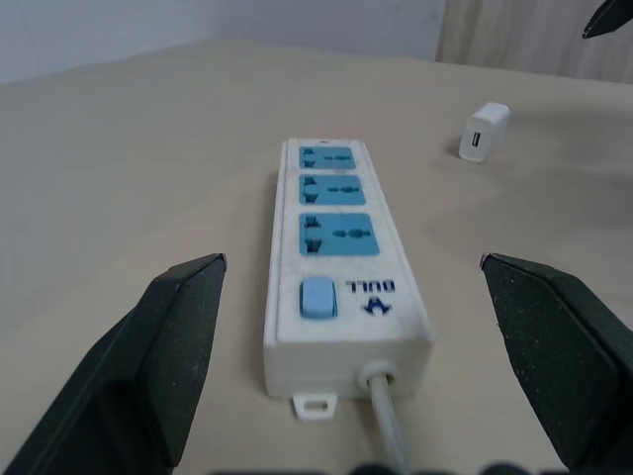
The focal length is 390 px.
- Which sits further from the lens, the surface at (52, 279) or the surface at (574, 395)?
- Between the surface at (574, 395) and the surface at (52, 279), the greater distance from the camera belongs to the surface at (52, 279).
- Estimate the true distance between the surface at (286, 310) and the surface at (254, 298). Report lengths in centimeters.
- A string stretched from the surface at (286, 310) to the surface at (254, 298) would measure 6.3cm.
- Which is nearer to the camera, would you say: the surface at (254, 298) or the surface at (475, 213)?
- Between the surface at (254, 298) and the surface at (475, 213), the one that comes first in depth is the surface at (254, 298).
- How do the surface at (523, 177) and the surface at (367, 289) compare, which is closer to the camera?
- Measured from the camera, the closer of the surface at (523, 177) and the surface at (367, 289) is the surface at (367, 289).
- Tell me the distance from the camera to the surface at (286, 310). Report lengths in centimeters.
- The surface at (286, 310) appears at a camera distance of 13.0cm.
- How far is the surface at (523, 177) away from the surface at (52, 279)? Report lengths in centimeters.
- In the real scene, the surface at (523, 177) and the surface at (52, 279) are separated by 31.8cm, point to point.
